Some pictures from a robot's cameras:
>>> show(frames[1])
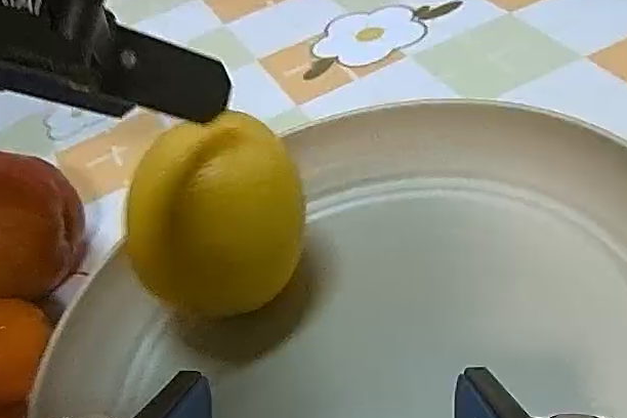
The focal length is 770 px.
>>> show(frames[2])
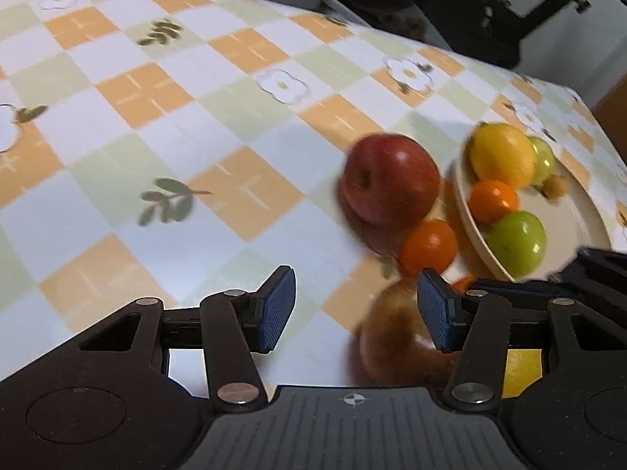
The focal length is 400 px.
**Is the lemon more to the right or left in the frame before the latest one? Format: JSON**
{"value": "left"}

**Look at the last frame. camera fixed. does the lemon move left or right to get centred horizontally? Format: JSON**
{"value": "left"}

